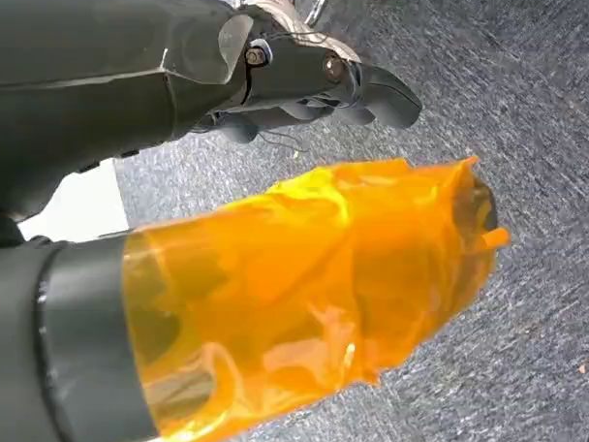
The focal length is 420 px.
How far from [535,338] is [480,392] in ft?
0.363

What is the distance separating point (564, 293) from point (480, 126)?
0.252m

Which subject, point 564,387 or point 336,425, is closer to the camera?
point 564,387

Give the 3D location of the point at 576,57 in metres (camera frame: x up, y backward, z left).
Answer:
(0.204, -0.499, -0.352)

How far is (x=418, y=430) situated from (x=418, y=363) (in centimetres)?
10.3

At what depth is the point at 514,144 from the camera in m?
0.548

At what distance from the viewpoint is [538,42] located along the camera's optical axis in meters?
0.534

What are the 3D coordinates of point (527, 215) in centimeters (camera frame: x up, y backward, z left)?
(0.7, -53.1, -30.6)

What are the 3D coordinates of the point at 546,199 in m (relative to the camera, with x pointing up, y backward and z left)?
(0.028, -0.515, -0.322)

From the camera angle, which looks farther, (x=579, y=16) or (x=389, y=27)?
(x=389, y=27)

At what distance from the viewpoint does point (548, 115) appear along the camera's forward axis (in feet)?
1.702

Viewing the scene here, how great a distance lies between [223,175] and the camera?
111.9cm

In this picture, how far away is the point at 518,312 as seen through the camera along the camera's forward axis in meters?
0.533

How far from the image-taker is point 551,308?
503 mm

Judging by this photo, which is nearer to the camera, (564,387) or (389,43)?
(564,387)

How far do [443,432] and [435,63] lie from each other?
0.567 m

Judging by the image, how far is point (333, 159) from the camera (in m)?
0.802

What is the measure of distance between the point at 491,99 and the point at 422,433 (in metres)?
0.509

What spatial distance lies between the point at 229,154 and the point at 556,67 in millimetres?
778

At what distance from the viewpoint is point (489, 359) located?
55.7 cm

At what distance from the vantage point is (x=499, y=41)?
0.574 meters
